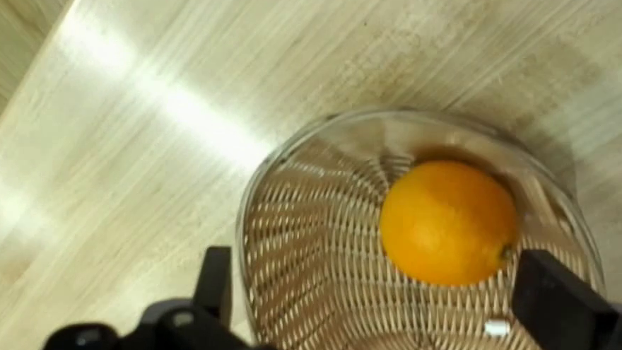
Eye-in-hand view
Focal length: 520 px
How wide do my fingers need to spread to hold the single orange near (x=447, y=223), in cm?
approximately 5.6 cm
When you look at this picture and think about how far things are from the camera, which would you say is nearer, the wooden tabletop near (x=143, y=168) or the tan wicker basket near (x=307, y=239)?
the tan wicker basket
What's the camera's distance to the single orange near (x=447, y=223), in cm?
approximately 20.5 cm
